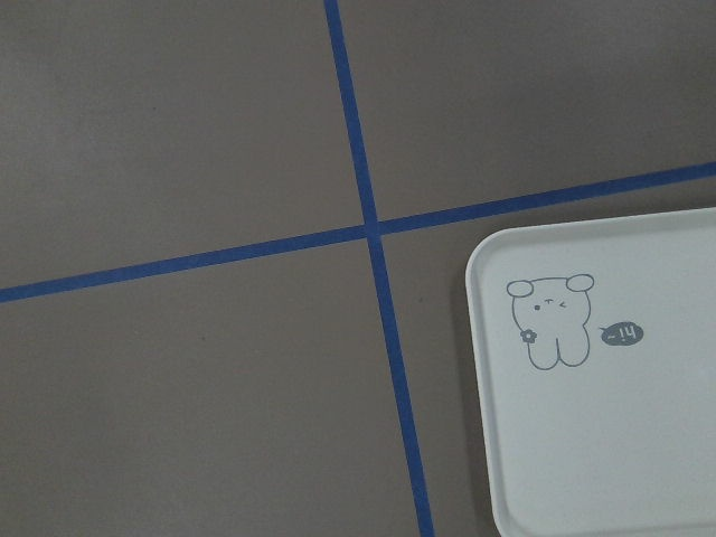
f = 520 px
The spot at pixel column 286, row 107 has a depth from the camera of 15.0 inches.
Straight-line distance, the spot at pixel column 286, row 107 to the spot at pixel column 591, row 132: 8.6 inches.
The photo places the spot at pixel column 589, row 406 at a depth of 14.0 inches.
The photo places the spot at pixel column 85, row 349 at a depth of 14.9 inches.
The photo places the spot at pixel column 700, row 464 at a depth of 13.7 inches.
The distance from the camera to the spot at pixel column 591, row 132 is 14.5 inches.
